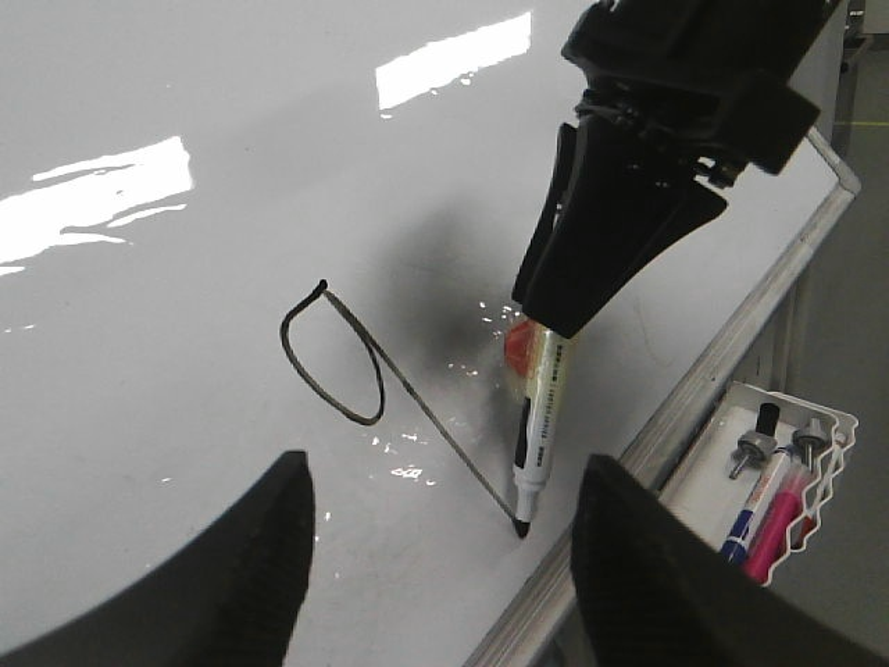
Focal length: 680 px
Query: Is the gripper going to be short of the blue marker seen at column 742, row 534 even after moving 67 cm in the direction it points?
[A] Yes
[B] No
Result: B
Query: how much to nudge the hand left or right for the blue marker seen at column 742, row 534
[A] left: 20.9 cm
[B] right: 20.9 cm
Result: B
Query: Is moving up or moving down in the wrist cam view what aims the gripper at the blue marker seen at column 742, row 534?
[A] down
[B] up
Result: A
